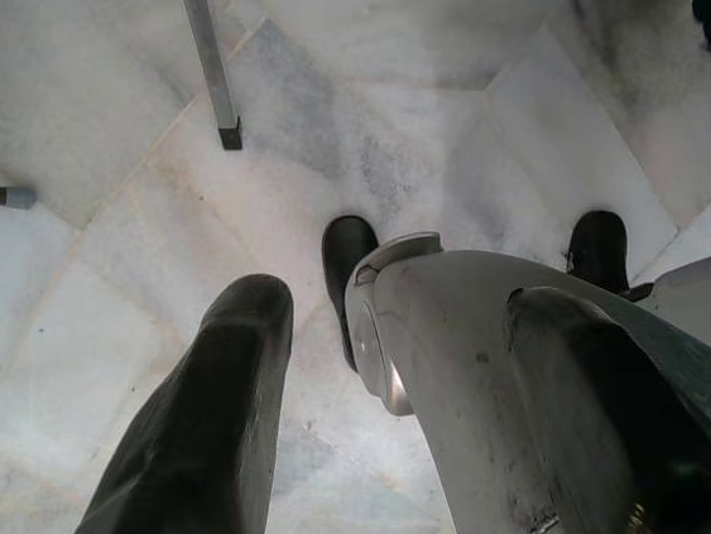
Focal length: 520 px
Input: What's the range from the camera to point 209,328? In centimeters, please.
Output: 7.5 cm
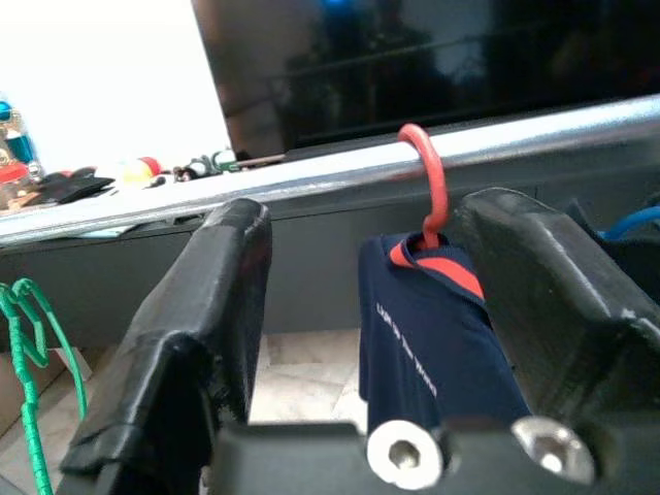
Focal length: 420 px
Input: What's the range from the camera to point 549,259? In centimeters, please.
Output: 6.5 cm
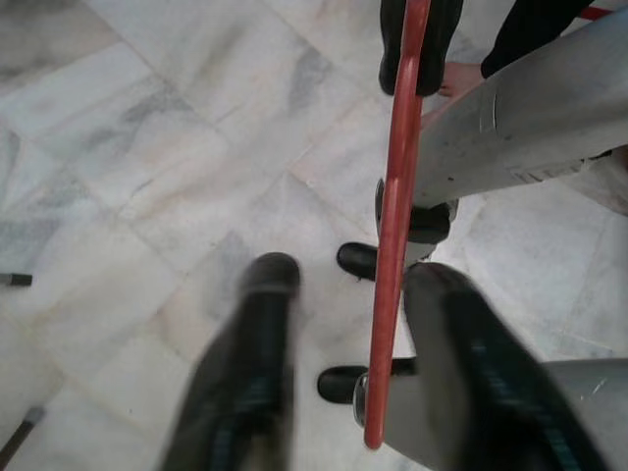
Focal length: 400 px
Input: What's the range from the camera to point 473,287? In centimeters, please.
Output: 8.7 cm
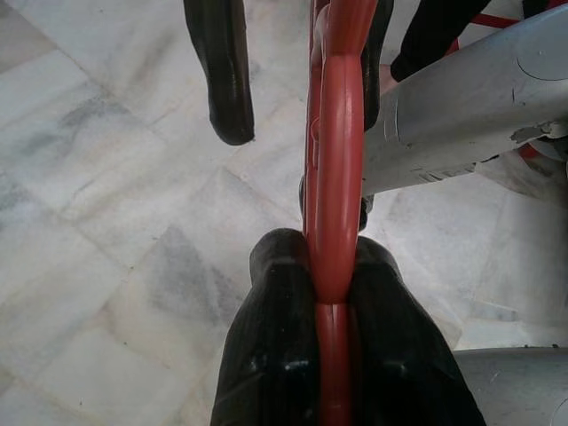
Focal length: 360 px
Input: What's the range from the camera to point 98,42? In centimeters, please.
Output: 92.6 cm
